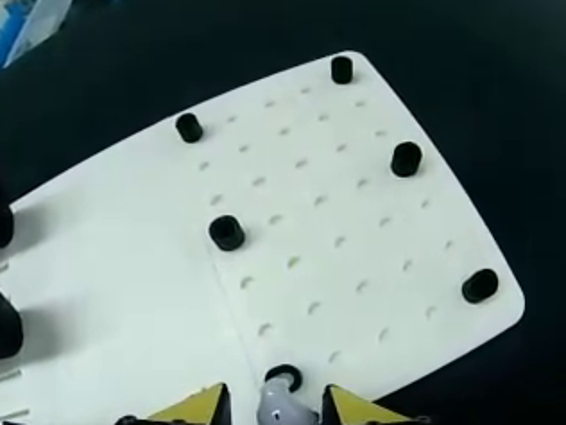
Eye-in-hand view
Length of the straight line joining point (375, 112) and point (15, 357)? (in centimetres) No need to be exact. 21
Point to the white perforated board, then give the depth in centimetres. (144, 278), 15 cm
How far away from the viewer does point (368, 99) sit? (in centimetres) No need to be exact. 18
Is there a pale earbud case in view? No.
